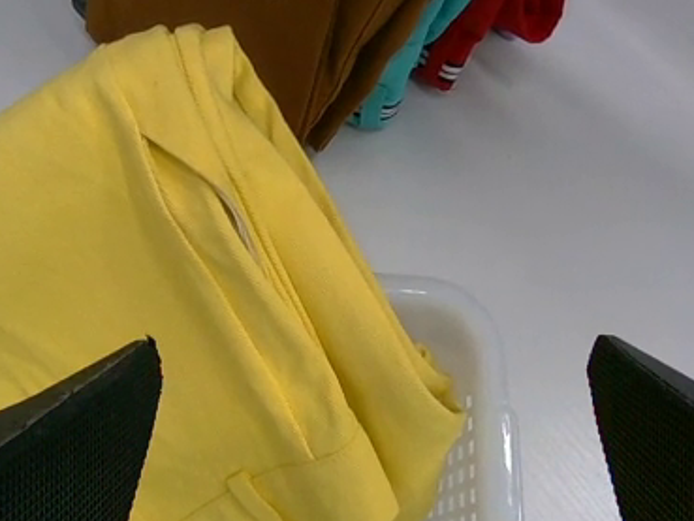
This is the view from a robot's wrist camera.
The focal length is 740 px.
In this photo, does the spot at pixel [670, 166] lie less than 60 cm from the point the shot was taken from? yes
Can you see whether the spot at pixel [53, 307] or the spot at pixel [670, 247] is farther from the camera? the spot at pixel [670, 247]
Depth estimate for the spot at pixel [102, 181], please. 30.7 cm
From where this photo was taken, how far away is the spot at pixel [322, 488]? 30.3 cm
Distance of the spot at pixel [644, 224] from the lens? 46.7 cm
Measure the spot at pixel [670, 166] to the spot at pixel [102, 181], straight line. 36.8 cm
